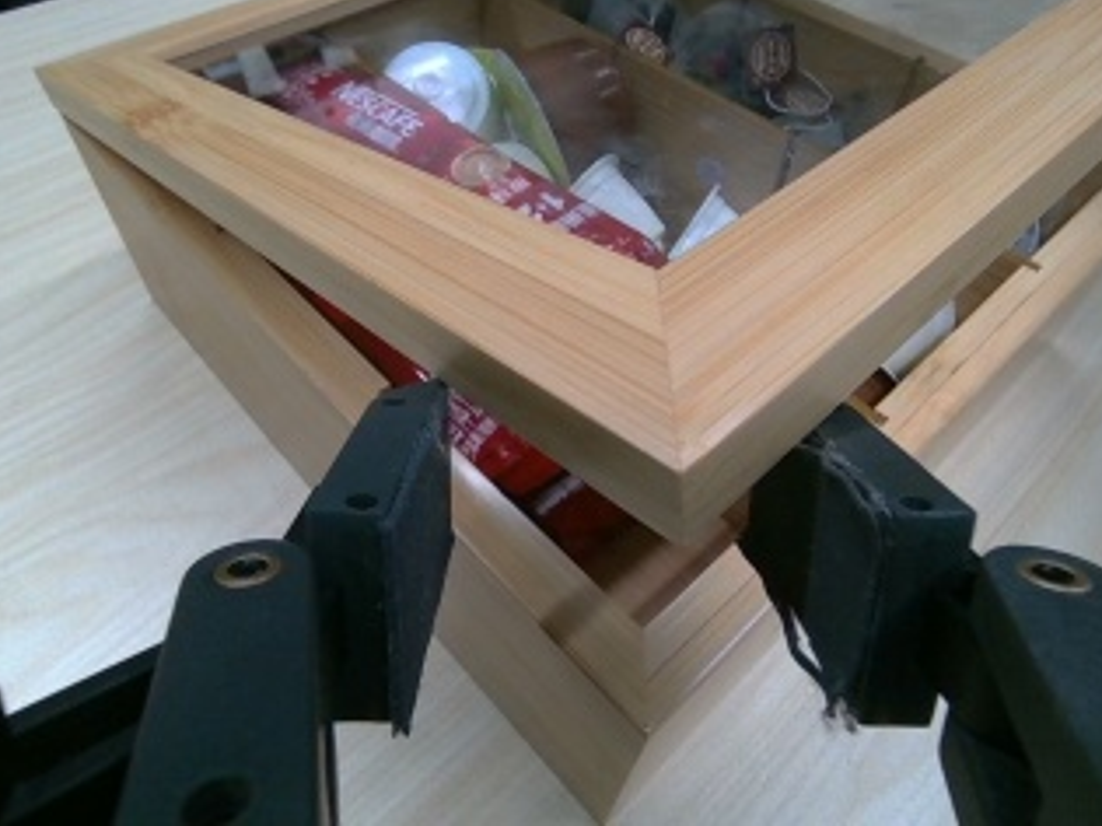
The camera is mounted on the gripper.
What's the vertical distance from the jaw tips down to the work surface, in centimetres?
9.9 cm
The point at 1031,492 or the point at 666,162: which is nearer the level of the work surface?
The point at 1031,492
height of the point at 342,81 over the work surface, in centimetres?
7.6 cm
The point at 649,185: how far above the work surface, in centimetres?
5.0 cm
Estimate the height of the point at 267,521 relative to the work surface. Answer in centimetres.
0.0 cm
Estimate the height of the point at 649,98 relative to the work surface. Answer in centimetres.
6.7 cm
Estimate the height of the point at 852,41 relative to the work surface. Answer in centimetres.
7.3 cm
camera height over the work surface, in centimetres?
19.2 cm
